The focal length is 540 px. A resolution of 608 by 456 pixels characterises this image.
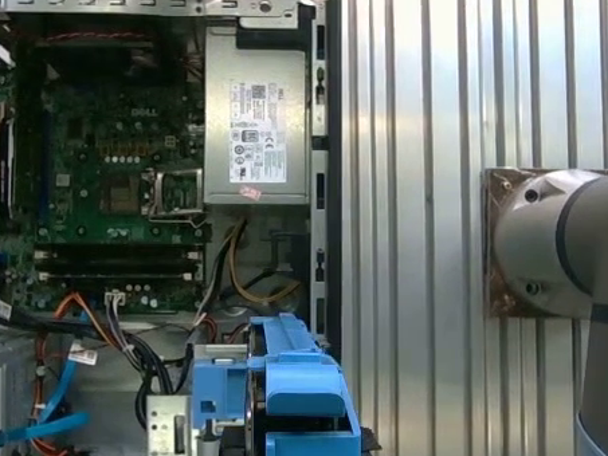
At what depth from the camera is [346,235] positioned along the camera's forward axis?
22.43 inches

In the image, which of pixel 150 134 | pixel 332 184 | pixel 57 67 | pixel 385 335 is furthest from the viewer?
pixel 385 335

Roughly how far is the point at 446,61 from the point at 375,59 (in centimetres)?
7.8

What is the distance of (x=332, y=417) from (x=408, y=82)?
1.699ft

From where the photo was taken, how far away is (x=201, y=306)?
1.700ft

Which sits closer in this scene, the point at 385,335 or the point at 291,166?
the point at 291,166

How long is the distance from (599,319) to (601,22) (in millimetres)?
366

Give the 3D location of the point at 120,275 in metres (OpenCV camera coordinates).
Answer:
(-0.181, 0.047, 0.510)

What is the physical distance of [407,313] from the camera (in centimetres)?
57.3

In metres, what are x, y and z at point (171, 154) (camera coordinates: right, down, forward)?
(-0.135, -0.074, 0.533)

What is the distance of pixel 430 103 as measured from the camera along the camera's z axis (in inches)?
23.21

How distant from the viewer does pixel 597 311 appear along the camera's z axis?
435 millimetres

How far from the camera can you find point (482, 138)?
1.948 ft

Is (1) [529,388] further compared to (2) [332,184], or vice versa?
(1) [529,388]

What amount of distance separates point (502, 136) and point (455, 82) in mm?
77

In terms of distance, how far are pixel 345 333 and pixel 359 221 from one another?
0.119m

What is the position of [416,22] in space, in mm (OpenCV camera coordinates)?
(121, -222, 594)

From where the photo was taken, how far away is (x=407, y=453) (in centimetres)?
56.6

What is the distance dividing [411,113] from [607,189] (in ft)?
0.680

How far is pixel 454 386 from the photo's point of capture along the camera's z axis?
1.886ft

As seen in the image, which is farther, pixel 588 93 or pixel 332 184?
pixel 588 93

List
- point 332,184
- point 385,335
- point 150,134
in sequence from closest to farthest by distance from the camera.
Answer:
point 332,184 → point 150,134 → point 385,335

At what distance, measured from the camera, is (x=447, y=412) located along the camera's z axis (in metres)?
0.573
